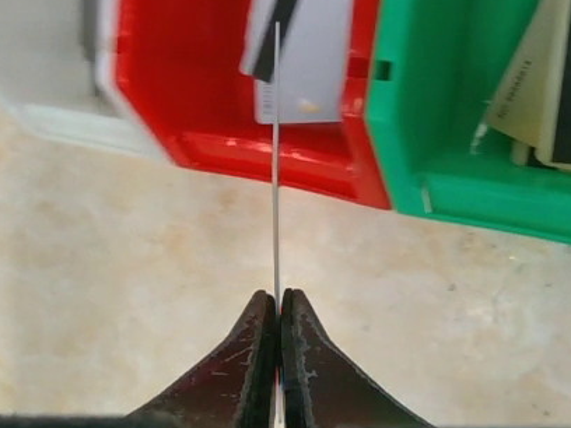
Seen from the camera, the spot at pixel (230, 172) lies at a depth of 29.6 cm.
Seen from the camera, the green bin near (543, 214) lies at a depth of 22.2 cm.
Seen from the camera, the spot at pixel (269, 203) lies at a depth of 32.9 cm.
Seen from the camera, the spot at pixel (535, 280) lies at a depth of 26.4 cm.
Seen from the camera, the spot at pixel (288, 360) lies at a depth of 9.8 cm.
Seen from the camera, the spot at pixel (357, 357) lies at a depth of 31.3 cm.
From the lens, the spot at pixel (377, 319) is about 30.5 cm away.
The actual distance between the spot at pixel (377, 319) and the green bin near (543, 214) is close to 11.0 cm.
